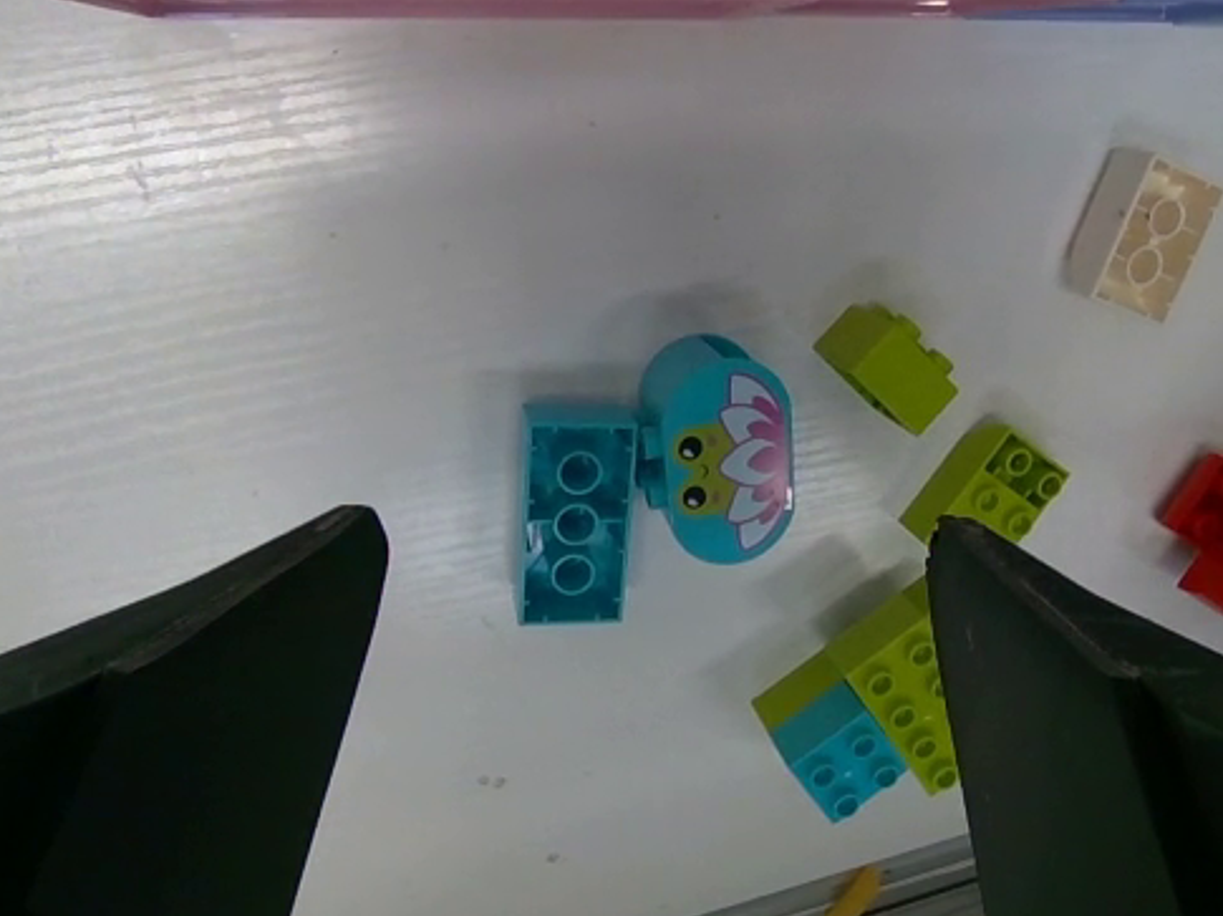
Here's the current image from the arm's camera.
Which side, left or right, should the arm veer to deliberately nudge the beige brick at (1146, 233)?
Right.
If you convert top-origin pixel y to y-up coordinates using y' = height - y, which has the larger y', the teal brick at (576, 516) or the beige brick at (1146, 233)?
The beige brick.
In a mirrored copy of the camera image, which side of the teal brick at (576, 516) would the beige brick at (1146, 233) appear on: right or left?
Left.
